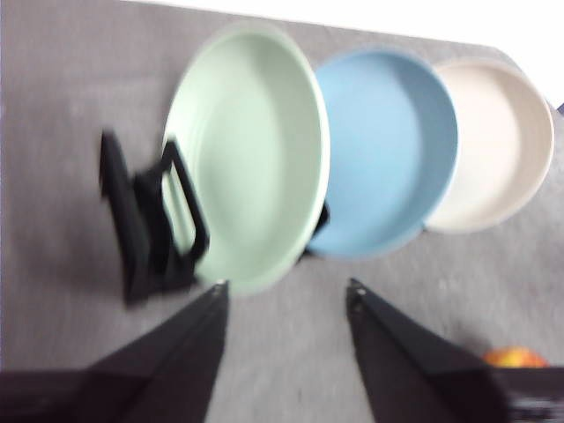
Q1. How far off is the green plate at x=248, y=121 from the fingertips in each gripper direction?
A1. Left: 35 mm, up: 26 mm and forward: 230 mm.

